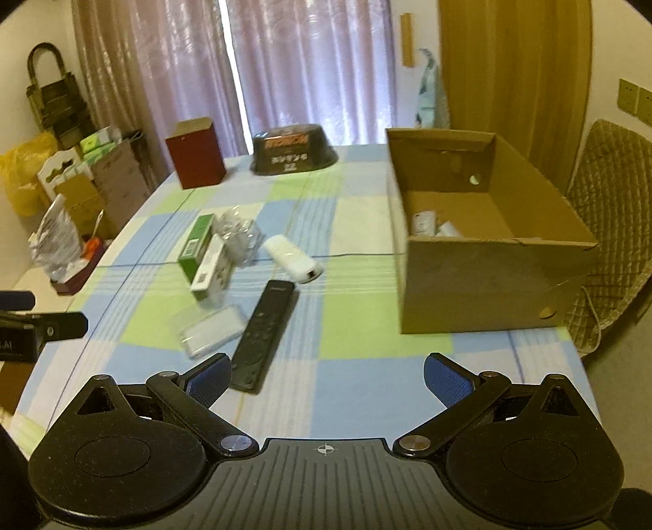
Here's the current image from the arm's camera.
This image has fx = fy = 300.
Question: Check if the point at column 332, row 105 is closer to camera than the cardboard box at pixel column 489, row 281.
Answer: No.

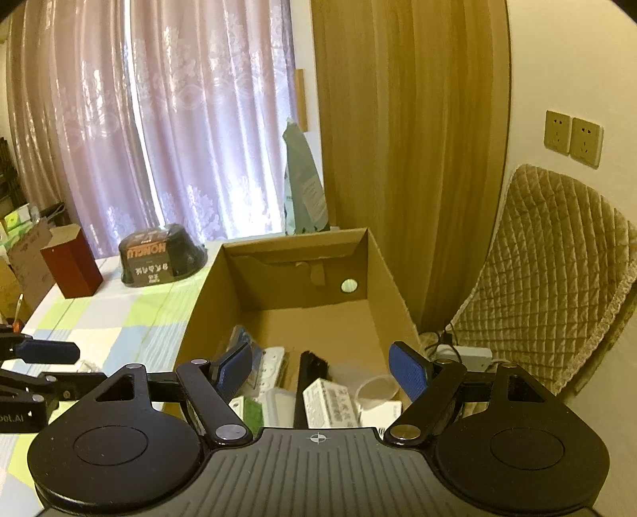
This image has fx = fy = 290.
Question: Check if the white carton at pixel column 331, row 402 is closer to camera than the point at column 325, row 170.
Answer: Yes.

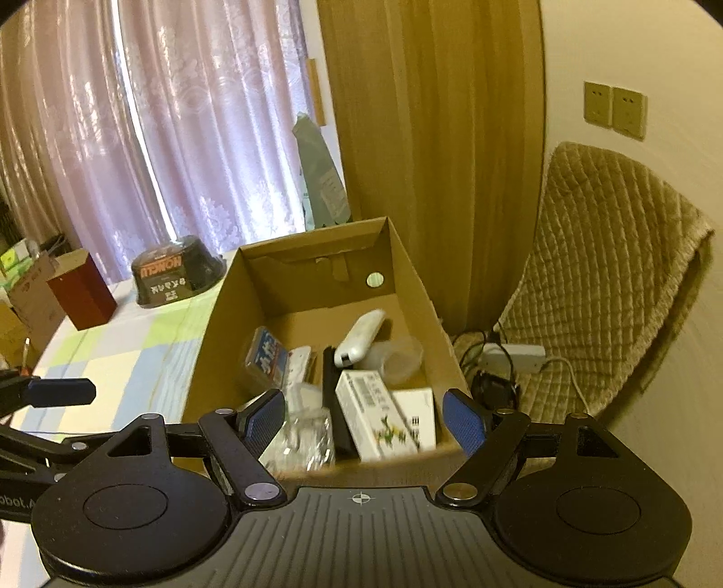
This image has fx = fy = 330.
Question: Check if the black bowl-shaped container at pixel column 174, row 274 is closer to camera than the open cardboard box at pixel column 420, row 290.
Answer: No.

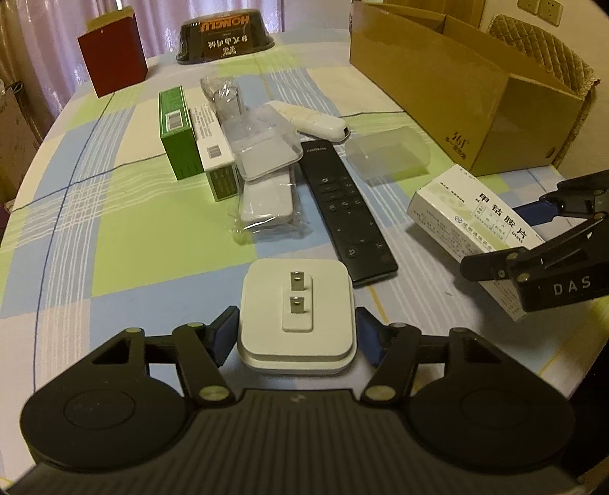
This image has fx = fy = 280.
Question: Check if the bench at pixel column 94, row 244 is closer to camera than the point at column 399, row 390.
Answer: No.

